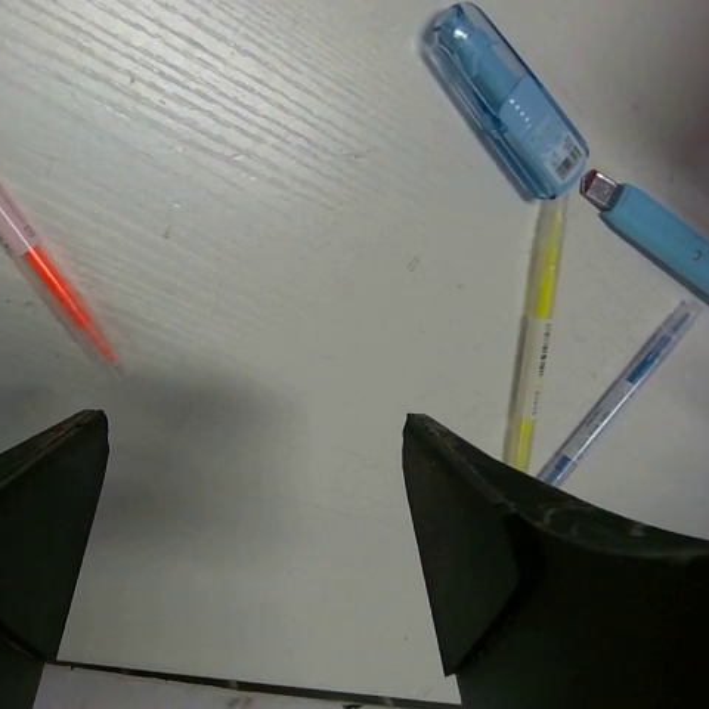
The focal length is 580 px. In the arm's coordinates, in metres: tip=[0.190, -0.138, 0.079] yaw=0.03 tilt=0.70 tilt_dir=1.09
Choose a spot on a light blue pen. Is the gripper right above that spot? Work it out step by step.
Light blue pen: pixel (665, 338)
Going straight down, the gripper lands at: (186, 356)
Offset right in the picture ≈ 0.243 m
Offset up in the picture ≈ -0.013 m, after correcting for the viewing angle (in raw pixels, the point is above the landing spot)
Picture right, in the arm's axes = (cos(yaw), sin(yaw)) = (cos(0.03), sin(0.03)) = (1.000, 0.030)
Picture up, in the arm's axes = (-sin(yaw), cos(yaw)) = (-0.030, 1.000)
Move = offset right × picture right + offset up × picture up = 0.243 × (1.000, 0.030) + (-0.013) × (-0.030, 1.000) = (0.243, -0.006) m
Target = tip + move = (0.190, -0.138) + (0.243, -0.006) = (0.433, -0.144) m
Distance to move = √(0.243² + (-0.006)²) = 0.243 m
Lined up (within 0.02 m)? 0.243 ≥ 0.02, so no
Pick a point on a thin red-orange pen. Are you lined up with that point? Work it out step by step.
Thin red-orange pen: pixel (22, 240)
Going straight down, the gripper lands at: (186, 356)
Offset right in the picture ≈ -0.051 m
Offset up in the picture ≈ 0.044 m
Picture right, in the arm's axes = (cos(yaw), sin(yaw)) = (cos(0.03), sin(0.03)) = (1.000, 0.030)
Picture up, in the arm's axes = (-sin(yaw), cos(yaw)) = (-0.030, 1.000)
Move = offset right × picture right + offset up × picture up = -0.051 × (1.000, 0.030) + 0.044 × (-0.030, 1.000) = (-0.052, 0.042) m
Target = tip + move = (0.190, -0.138) + (-0.052, 0.042) = (0.138, -0.096) m
Distance to move = √((-0.052)² + 0.042²) = 0.067 m
Lined up (within 0.02 m)? 0.067 ≥ 0.02, so no
